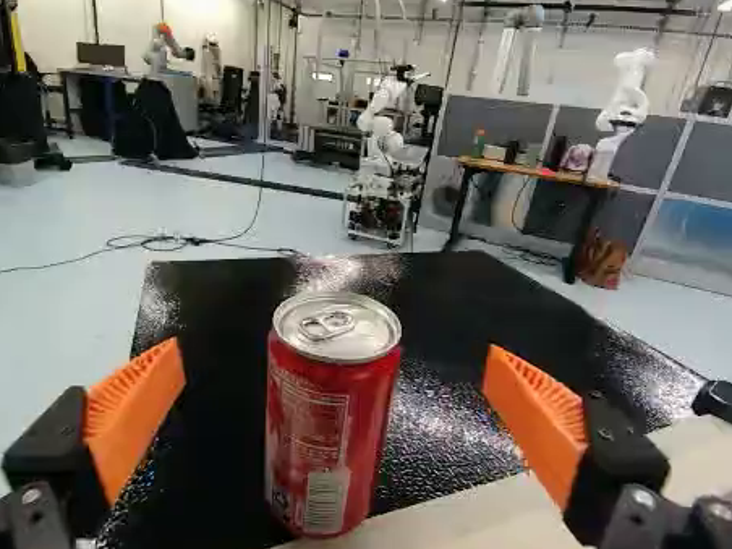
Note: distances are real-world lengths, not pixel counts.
**Distance, the spot at (501,0) to the spot at (38,318)?**
around 8.30 metres

**Distance, the spot at (246,242) to the spot at (650,251)?**
around 3.14 metres

**Could you estimate how far the spot at (650,251) is from the camera?**
around 3.23 metres

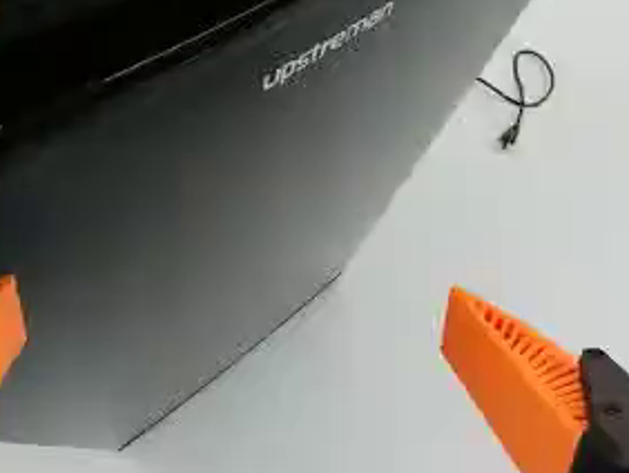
**Distance, the spot at (498,324) to the spot at (623,61)?**
around 1.37 metres

**Distance, the spot at (402,326) to the spot at (500,418)?**
around 0.82 metres

**Could you estimate how far the spot at (420,333) is from the camera?**
around 0.97 metres

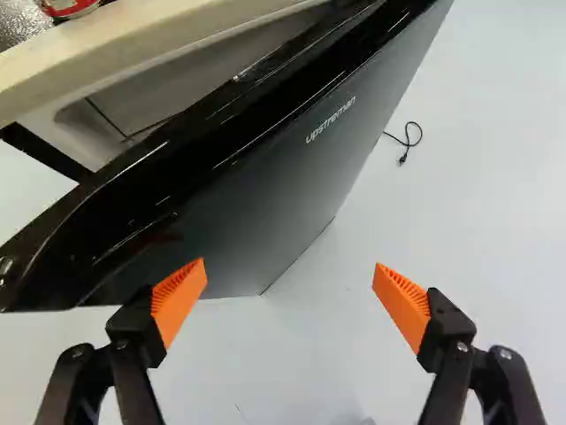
**Distance, the spot at (403,187) to the spot at (492,181)?**
around 0.45 metres

**Distance, the spot at (492,60) to the spot at (57,156)?**
around 2.14 metres

**Could you estimate how far the spot at (403,187) is from the camera?**
around 1.02 metres

